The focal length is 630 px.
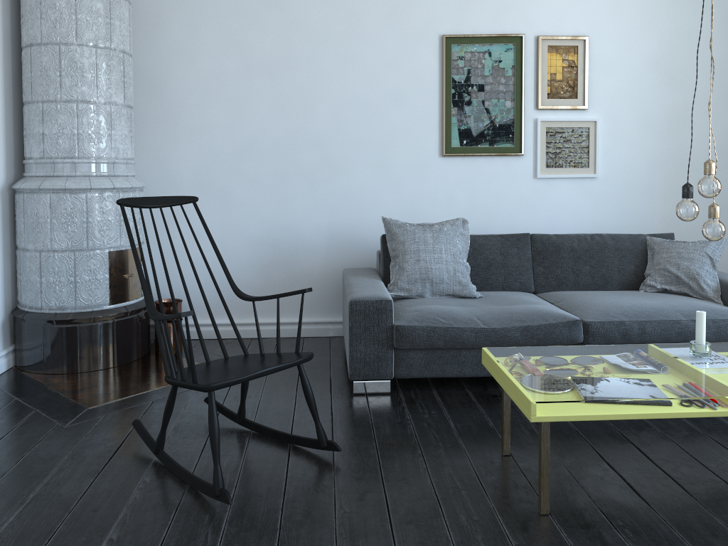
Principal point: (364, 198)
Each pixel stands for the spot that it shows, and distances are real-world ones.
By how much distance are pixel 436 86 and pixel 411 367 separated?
6.44 feet

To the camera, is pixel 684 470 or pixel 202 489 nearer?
pixel 202 489

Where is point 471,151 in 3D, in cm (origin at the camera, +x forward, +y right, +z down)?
(425, 73, -32)

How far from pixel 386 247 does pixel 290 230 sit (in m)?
0.72

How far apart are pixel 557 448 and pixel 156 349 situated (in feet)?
7.97

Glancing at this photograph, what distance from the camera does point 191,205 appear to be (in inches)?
163

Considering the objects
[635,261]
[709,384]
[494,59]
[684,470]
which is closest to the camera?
[684,470]

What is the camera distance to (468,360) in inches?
123

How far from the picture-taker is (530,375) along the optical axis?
1053 centimetres

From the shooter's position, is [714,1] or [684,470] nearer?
[684,470]

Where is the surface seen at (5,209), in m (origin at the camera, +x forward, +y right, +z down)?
(3.56, -2.04, 0.06)

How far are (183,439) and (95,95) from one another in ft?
6.53

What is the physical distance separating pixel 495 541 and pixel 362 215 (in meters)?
2.55

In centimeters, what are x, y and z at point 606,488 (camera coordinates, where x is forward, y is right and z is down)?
(218, 85, 101)

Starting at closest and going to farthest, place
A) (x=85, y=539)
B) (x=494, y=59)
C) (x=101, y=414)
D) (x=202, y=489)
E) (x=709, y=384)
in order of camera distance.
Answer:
(x=85, y=539)
(x=202, y=489)
(x=101, y=414)
(x=494, y=59)
(x=709, y=384)

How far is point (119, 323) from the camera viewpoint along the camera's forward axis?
359 centimetres

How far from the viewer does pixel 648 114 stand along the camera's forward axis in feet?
14.2

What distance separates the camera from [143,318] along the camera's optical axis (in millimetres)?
3775

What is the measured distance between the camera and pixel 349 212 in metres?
4.22

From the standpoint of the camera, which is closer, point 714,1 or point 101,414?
point 101,414

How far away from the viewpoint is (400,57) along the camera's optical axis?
165 inches

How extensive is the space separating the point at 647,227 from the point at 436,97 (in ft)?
5.67

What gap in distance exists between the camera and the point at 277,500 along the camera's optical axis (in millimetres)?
2118
